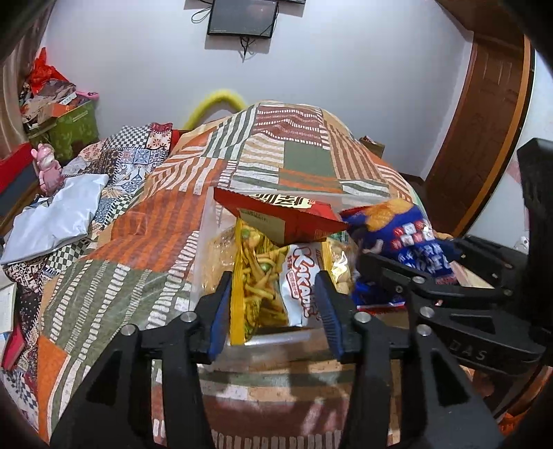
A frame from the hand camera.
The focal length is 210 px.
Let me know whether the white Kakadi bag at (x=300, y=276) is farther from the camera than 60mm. yes
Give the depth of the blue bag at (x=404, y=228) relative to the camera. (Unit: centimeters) roughly 12.8cm
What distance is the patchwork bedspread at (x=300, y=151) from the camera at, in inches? roughly 17.5in
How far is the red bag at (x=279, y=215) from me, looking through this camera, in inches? roughly 4.8in
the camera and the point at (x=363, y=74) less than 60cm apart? no
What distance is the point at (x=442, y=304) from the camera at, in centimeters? roughly 7.9cm
